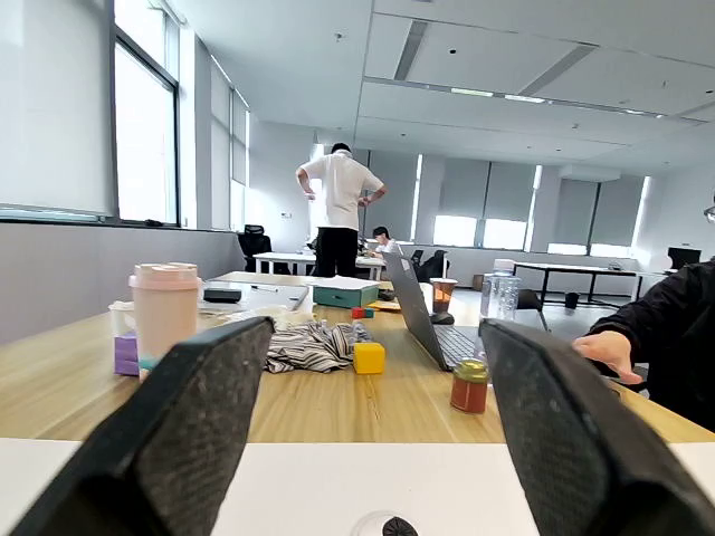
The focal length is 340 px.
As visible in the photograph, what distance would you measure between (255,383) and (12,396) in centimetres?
51.2

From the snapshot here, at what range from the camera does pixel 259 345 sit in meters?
0.091

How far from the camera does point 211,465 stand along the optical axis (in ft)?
0.218

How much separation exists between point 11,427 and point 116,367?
144 millimetres

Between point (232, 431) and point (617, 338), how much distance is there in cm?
75.7

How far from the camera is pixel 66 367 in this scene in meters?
0.487

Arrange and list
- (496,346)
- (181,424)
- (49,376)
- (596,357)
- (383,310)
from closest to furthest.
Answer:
(181,424)
(496,346)
(49,376)
(596,357)
(383,310)

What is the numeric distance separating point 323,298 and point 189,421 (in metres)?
1.022

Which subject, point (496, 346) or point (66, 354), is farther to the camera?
point (66, 354)

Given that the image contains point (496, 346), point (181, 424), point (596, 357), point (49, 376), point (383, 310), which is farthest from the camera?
point (383, 310)

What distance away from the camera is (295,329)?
653 mm

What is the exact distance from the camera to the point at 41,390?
421 mm

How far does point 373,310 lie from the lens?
1.023m

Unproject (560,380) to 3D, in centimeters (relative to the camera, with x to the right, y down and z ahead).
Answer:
(3.5, 1.5, 6.1)

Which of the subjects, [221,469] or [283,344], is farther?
[283,344]

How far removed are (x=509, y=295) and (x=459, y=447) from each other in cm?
30.8

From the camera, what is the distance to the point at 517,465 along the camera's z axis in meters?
0.076

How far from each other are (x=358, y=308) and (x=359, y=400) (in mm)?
493

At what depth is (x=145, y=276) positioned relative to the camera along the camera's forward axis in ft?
1.507

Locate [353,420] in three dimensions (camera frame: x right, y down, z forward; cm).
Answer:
(-1.8, 15.6, 42.0)

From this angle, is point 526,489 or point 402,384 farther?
point 402,384

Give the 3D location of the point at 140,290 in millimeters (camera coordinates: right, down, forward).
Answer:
(-310, -6, 460)

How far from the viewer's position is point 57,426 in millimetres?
354
